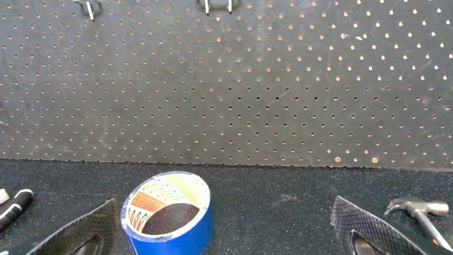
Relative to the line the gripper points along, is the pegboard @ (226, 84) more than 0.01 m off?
yes

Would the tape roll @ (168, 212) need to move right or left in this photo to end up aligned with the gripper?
right

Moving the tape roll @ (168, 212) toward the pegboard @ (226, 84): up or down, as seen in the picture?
up

